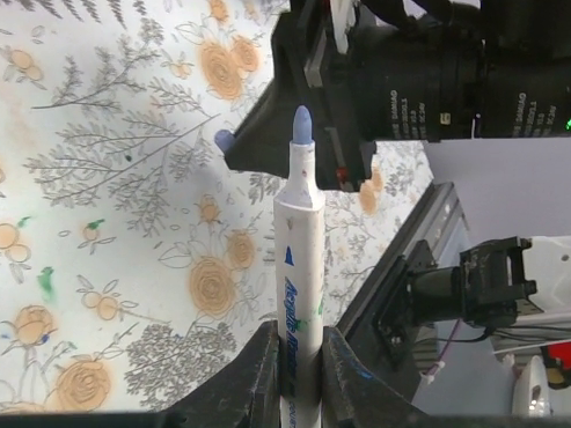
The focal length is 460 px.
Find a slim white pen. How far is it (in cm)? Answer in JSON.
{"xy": [299, 203], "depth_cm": 10.2}
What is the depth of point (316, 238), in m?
0.106
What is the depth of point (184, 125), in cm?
31.2
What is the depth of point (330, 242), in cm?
43.6
